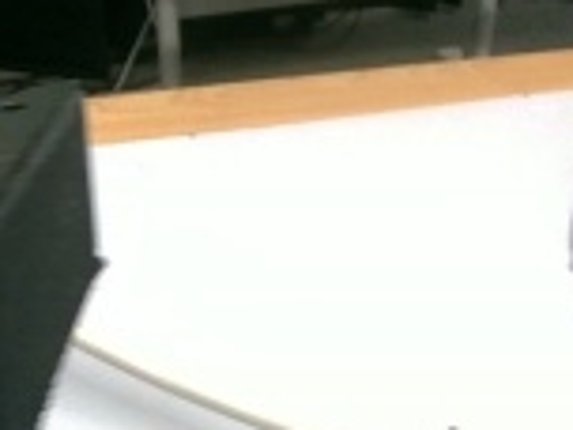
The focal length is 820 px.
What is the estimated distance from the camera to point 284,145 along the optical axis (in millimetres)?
451

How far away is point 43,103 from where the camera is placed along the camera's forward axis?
0.10 metres

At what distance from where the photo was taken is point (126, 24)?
2146 millimetres

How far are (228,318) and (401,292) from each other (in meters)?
0.07

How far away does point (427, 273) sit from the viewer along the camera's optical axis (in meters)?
0.35

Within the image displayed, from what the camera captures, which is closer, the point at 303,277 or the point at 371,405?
the point at 371,405

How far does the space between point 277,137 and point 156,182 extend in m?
0.08

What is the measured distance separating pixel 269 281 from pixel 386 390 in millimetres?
76

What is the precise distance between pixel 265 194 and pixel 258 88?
0.17 meters

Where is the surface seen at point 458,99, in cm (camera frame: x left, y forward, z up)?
(-11.4, 54.5, 7.7)

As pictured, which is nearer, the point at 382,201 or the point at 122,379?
the point at 122,379

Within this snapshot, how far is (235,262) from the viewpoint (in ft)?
1.18

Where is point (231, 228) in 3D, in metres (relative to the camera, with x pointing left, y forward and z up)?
(0.025, 0.381, -0.006)

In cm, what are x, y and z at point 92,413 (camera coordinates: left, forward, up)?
(6.7, 28.6, -6.8)

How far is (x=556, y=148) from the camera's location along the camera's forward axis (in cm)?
44.9

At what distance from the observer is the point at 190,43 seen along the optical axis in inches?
88.33

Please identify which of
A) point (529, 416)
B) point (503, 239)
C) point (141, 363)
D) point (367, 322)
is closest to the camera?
point (529, 416)

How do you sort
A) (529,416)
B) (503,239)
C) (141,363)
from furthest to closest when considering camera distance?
(503,239) → (141,363) → (529,416)

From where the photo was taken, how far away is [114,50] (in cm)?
211.3

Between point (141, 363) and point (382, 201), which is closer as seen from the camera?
point (141, 363)

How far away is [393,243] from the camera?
372mm

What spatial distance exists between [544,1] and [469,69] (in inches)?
90.70

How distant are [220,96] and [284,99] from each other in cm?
4.4
